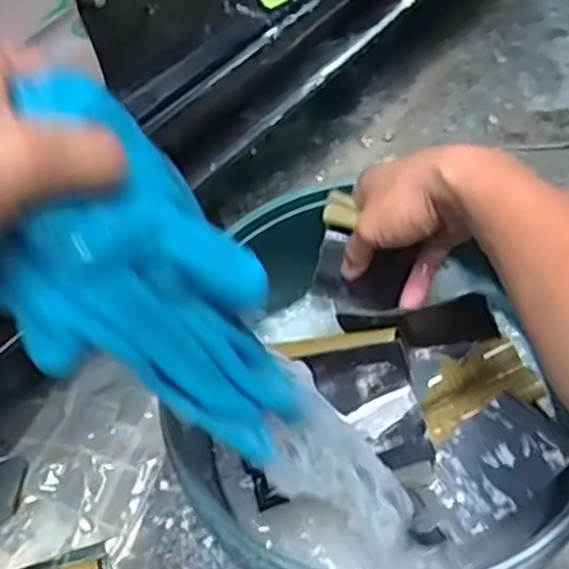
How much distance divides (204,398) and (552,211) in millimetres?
195

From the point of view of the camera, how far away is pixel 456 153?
0.42 metres

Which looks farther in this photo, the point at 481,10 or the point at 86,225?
the point at 481,10

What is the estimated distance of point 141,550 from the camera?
73.2cm

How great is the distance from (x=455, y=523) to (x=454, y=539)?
0.01m

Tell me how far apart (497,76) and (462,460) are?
2.282 ft

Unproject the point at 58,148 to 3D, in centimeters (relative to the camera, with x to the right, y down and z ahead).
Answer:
(-7.6, -4.6, 24.9)

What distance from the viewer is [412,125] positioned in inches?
40.02

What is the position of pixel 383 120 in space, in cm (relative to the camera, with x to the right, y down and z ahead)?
(14.2, -23.3, 103.2)

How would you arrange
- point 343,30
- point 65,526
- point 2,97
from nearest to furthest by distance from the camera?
point 2,97
point 65,526
point 343,30

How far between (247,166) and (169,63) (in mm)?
296

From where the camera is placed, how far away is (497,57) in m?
1.07

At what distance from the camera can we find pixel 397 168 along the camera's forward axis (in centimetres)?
45.9

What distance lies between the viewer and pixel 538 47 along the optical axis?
1.06 meters

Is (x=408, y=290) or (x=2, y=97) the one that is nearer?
(x=2, y=97)

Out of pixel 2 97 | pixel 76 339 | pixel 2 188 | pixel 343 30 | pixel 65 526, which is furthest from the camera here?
pixel 343 30

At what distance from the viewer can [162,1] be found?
2.247 ft

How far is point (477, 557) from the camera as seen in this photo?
528 mm

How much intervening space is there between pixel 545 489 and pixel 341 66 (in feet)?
1.81

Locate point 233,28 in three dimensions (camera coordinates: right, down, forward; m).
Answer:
(-0.052, -0.264, 0.754)

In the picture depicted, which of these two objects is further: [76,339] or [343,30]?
[343,30]

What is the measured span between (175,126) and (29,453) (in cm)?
39.5

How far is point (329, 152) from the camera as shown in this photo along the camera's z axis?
1.02 meters
